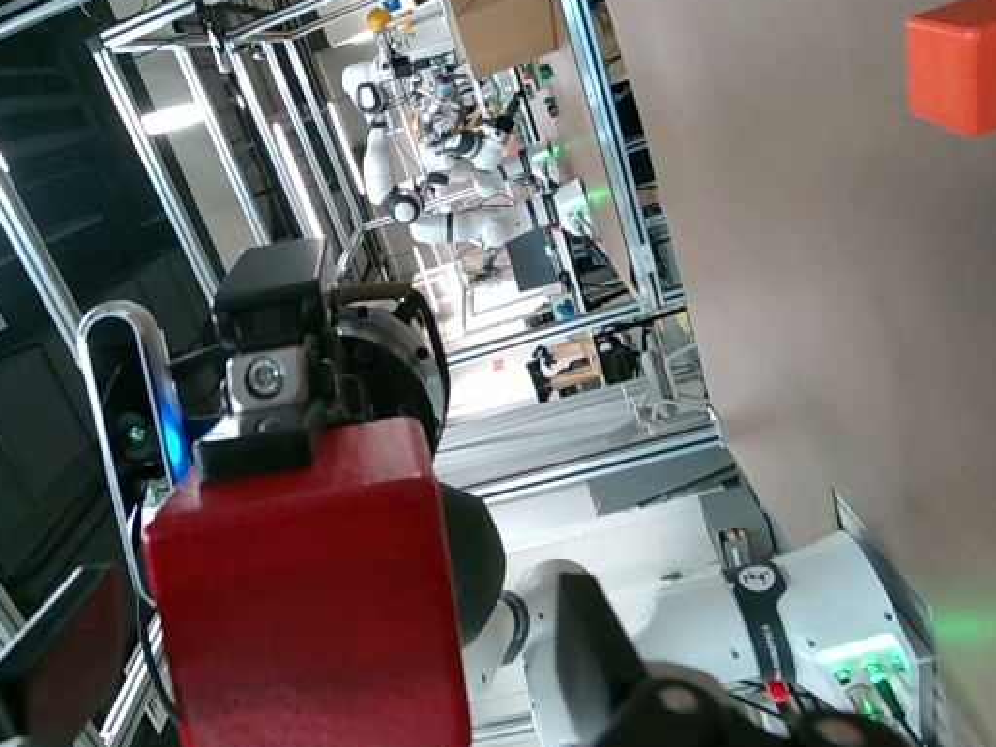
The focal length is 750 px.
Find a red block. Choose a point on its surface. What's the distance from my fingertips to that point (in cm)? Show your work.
Where the fingertips would meet: at (344, 587), depth ≈ 16.4 cm
Red block: at (300, 583), depth ≈ 15.9 cm
Ahead = object depth − fingertip depth = 15.9 − 16.4 = -0.5 cm
Right of the fingertips ≈ -0.9 cm
Down from the fingertips ≈ -0.2 cm
Total distance = √(ahead² + right² + down²) = √((-0.5)² + (-0.9)² + (-0.2)²) = 1.0 cm
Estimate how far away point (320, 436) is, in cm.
19.0
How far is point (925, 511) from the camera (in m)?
0.609
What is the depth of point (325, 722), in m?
0.162
